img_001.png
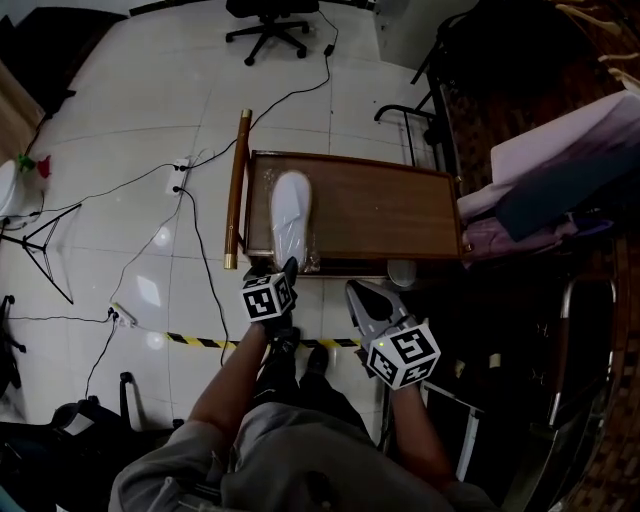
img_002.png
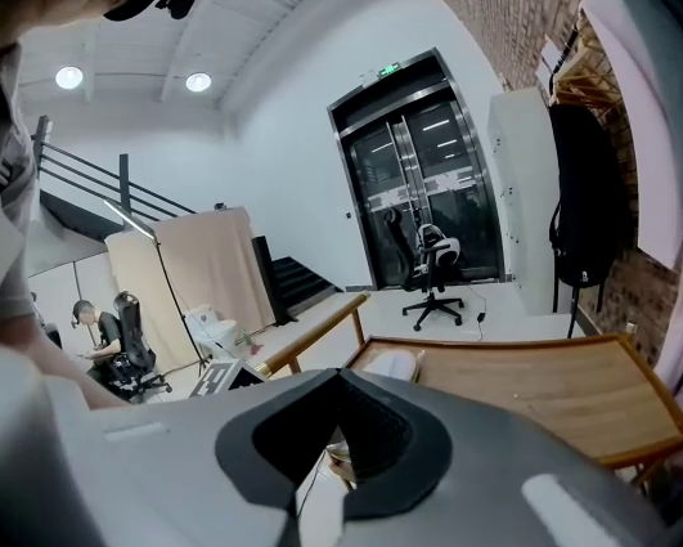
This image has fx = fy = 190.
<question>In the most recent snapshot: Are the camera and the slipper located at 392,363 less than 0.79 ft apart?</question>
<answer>no</answer>
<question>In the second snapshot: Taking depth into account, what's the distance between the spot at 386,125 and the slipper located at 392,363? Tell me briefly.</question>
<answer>Looks like 11 ft.</answer>
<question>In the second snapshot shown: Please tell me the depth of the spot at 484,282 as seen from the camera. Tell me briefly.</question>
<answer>Maybe 8 ft.</answer>
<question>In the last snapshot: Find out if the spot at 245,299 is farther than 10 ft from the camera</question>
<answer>no</answer>
